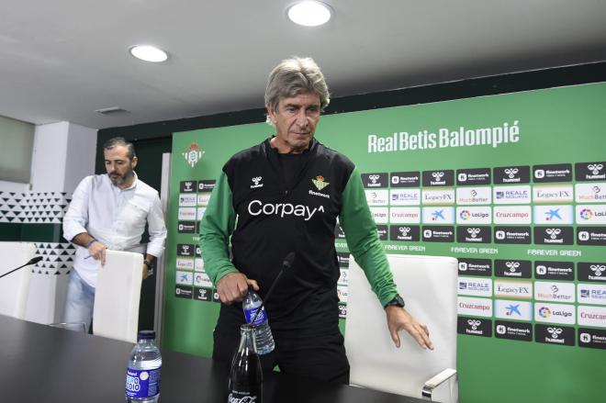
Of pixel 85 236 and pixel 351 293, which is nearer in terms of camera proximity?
pixel 351 293

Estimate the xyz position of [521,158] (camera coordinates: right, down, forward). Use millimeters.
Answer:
(1308, -258, 2568)

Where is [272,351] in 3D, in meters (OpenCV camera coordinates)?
(-0.09, 0.42, 1.22)

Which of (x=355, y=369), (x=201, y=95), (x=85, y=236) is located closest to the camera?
(x=355, y=369)

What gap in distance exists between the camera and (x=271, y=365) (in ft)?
3.95

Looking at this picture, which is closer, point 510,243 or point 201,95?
point 510,243

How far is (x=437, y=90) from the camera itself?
310 cm

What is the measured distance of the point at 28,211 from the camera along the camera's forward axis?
4.66m

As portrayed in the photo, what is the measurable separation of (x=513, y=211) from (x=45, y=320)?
444 cm

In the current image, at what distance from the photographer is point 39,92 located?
358 cm

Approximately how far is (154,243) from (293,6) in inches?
81.4

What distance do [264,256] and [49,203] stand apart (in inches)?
165

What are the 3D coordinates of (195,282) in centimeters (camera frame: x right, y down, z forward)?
(-91, 68, 362)

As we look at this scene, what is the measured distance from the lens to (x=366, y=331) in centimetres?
159

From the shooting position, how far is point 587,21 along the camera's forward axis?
2207 millimetres

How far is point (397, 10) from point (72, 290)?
2.87 metres

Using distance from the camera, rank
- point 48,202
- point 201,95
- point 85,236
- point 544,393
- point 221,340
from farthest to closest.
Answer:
point 48,202
point 201,95
point 85,236
point 544,393
point 221,340

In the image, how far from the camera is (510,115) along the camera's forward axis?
8.54 feet

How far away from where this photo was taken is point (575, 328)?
2361mm

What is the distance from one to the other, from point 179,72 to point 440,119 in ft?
5.99

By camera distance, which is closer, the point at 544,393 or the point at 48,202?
the point at 544,393

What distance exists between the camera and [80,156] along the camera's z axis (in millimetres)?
4668

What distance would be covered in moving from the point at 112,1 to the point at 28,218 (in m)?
3.46
